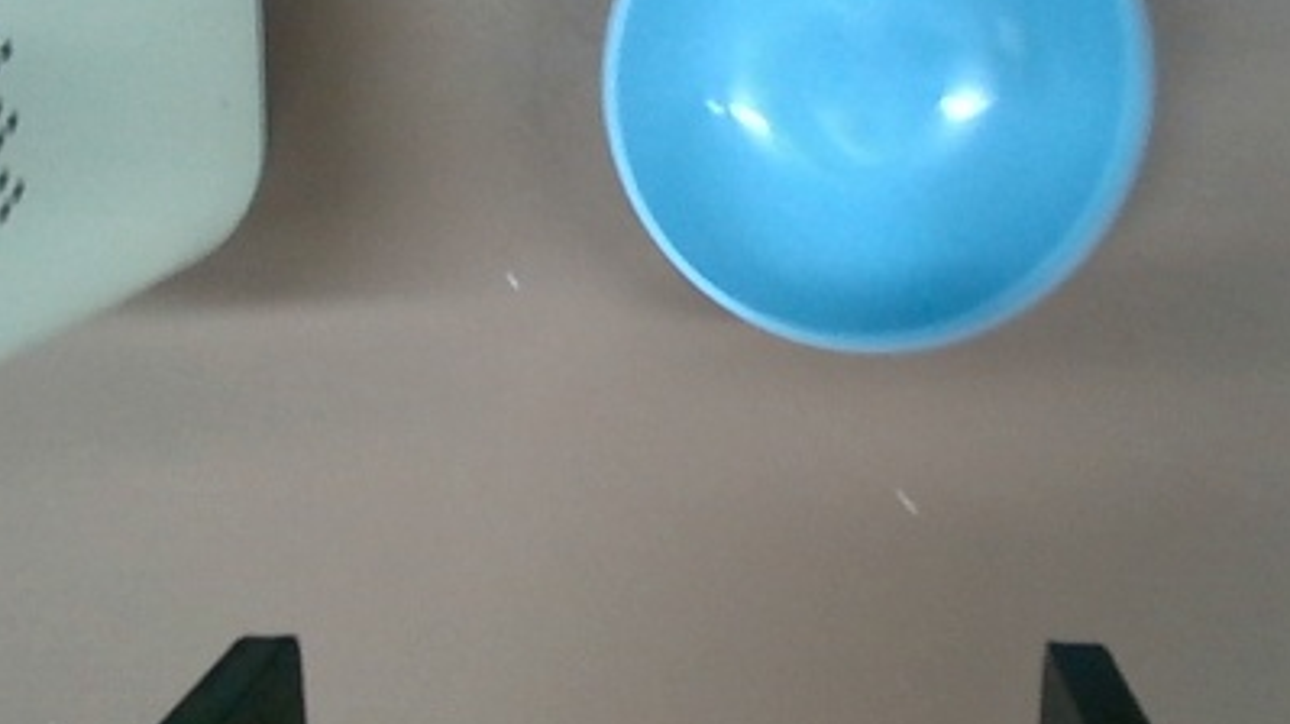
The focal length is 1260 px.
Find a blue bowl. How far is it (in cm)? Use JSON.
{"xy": [881, 37], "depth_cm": 33.3}
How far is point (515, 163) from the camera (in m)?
0.361
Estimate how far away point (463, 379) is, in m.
0.375
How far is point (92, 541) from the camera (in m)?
0.389
